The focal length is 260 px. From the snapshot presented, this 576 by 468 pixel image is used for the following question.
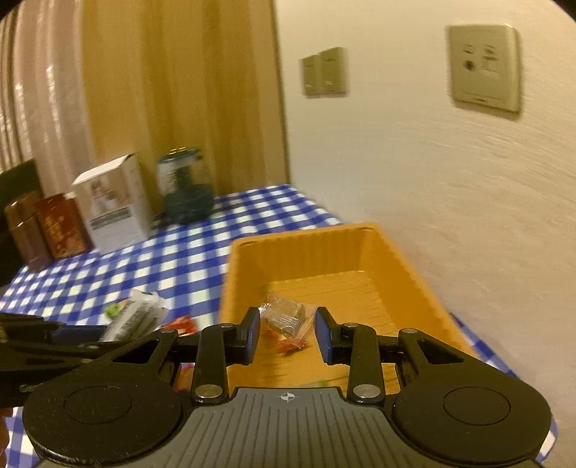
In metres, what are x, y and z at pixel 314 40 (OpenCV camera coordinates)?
(0.056, -0.410, 0.413)

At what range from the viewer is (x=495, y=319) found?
0.735 ft

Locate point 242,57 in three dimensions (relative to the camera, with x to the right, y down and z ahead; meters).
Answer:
(-0.110, -0.484, 0.551)

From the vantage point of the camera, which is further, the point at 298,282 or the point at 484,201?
the point at 298,282

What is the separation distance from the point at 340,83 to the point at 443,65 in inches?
8.60

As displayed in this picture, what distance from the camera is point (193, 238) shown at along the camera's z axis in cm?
53.4

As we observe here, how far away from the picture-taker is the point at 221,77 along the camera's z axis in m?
0.560

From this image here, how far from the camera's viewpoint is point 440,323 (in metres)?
0.212

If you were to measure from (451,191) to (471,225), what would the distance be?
1.77 inches

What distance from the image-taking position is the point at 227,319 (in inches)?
9.66

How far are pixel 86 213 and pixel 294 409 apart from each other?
0.620 m

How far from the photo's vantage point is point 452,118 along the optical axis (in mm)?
223

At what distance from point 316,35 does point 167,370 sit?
56.5cm

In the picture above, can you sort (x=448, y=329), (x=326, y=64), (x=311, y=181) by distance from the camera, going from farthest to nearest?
(x=311, y=181) > (x=326, y=64) > (x=448, y=329)

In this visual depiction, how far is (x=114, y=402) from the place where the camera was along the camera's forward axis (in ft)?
0.148

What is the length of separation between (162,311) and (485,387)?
0.697ft

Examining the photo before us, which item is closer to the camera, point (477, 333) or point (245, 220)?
point (477, 333)

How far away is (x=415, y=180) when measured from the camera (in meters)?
0.311

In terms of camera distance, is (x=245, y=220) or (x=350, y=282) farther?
(x=245, y=220)

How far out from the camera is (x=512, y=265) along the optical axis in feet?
0.645

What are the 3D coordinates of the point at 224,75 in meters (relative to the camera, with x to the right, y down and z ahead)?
(-0.155, -0.434, 0.559)

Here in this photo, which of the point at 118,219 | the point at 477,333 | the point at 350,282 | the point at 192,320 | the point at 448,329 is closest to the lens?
the point at 448,329

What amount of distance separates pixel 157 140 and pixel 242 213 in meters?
0.292
